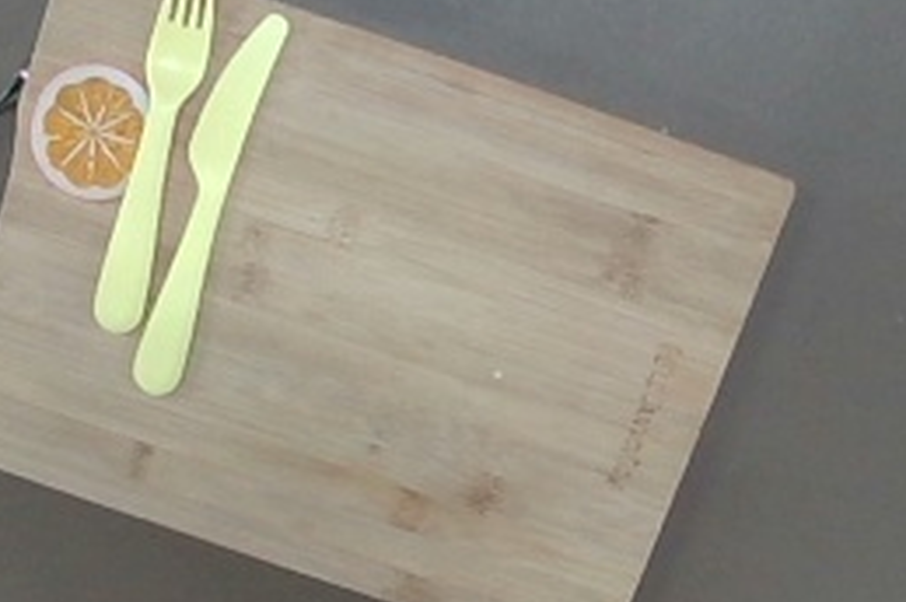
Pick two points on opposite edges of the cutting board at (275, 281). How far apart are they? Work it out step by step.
Physical size ~ 32.2 cm
Edge pixels: (8, 186), (697, 431)
Apparent size = sqrt((697 - 8)**2 + (431 - 186)**2) = 731 px
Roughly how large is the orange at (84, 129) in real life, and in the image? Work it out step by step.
Physical size ~ 5.6 cm
Edge pixels: (65, 189), (106, 66)
Apparent size = sqrt((106 - 65)**2 + (189 - 66)**2) = 130 px
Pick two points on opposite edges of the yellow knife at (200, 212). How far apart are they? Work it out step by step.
Physical size ~ 16.8 cm
Edge pixels: (146, 389), (259, 21)
Apparent size = sqrt((259 - 146)**2 + (389 - 21)**2) = 385 px
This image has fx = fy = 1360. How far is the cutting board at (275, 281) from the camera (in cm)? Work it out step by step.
Depth = focal length * physical size / apparent size = 1360 * 32.2 / 731 = 59.9 cm
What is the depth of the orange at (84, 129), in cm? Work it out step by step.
Depth = focal length * physical size / apparent size = 1360 * 5.6 / 130 = 58.6 cm
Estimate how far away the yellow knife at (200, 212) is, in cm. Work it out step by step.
Depth = focal length * physical size / apparent size = 1360 * 16.8 / 385 = 59.3 cm
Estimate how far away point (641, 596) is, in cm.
62.6
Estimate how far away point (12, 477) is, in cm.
62.9
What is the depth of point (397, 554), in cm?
61.7
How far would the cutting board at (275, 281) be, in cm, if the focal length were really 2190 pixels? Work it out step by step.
Depth = focal length * physical size / apparent size = 2190 * 32.2 / 731 = 96.5 cm
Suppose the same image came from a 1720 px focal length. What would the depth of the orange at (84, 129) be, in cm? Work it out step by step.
Depth = focal length * physical size / apparent size = 1720 * 5.6 / 130 = 74.1 cm
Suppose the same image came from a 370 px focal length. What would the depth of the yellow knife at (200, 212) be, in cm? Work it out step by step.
Depth = focal length * physical size / apparent size = 370 * 16.8 / 385 = 16.1 cm
